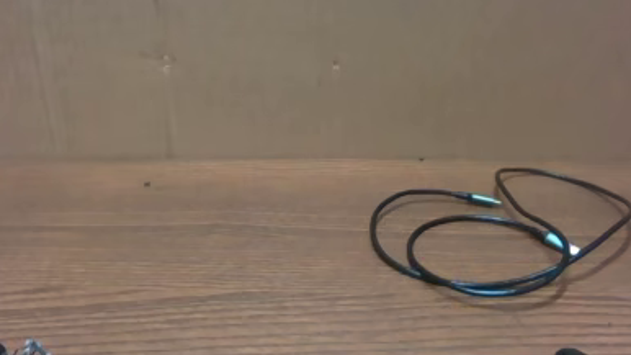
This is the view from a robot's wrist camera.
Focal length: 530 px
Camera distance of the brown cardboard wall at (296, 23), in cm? 57.6 cm.
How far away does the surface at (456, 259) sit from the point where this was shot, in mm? 447 mm.
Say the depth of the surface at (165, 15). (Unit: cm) 57.4 cm.
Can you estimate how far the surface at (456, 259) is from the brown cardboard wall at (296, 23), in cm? 30.1 cm.
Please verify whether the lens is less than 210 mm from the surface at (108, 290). No.
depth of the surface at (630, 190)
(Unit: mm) 561 mm.
